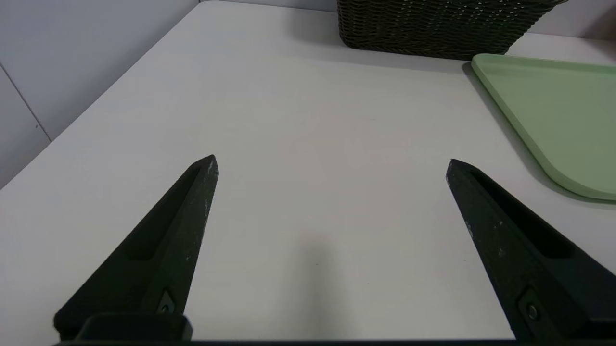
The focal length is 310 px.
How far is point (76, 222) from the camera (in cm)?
20.2
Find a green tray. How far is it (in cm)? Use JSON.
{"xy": [555, 95], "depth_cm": 38.1}
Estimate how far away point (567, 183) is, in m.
0.255
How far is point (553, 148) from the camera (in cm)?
30.0
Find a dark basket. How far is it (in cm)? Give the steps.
Position in the image: (452, 29)
Edges: (339, 30), (527, 30)
Size in the image = 527 - 339 = 188 px
Actual size ≈ 24.2 cm
Depth = focal length × actual size / size in the image = 310 × 24.2 / 188 = 39.9 cm
